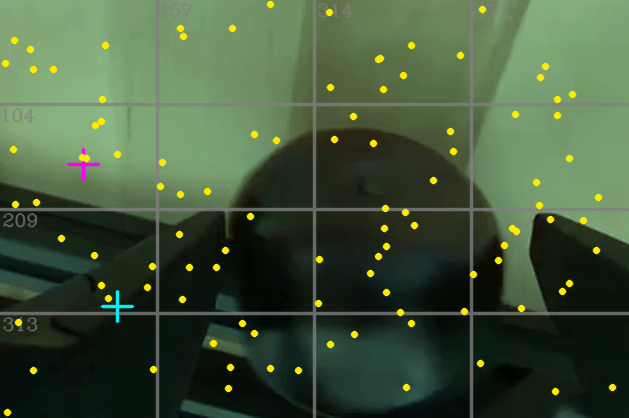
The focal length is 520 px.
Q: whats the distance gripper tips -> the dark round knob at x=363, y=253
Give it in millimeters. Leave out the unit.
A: 14
